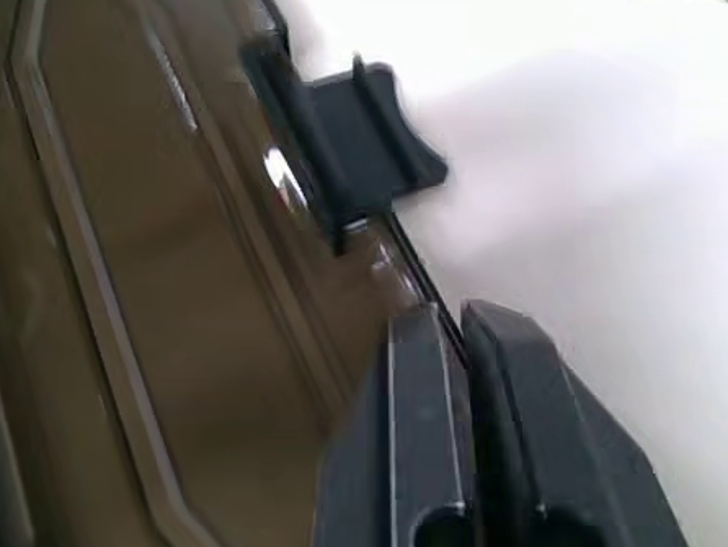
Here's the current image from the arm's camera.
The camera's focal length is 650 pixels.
measured distance point column 43, row 444 to the latch at column 341, row 144 (centimeters) ... 7.4
depth of the latch at column 341, row 144 (centimeters) ... 11.4
point column 43, row 444 observed depth (centimeters) ... 11.0
estimated depth of point column 580, row 435 (centimeters) ... 6.5
